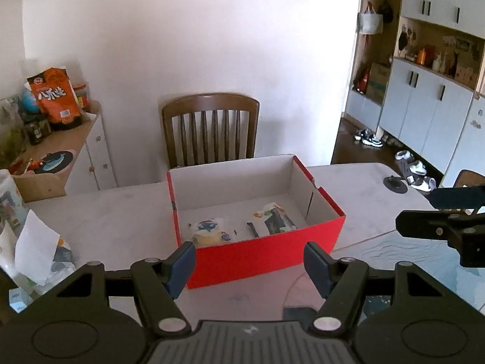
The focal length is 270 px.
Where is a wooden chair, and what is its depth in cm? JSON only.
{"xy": [210, 128], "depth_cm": 126.2}
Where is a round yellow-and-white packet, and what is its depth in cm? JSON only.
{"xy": [208, 230], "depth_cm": 46.6}
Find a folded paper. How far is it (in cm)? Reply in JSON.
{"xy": [37, 251], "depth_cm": 33.1}
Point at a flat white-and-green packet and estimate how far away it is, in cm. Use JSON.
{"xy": [273, 220], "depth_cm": 49.4}
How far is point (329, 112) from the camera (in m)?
1.43
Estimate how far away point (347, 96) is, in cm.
298.5
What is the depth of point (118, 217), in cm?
53.8
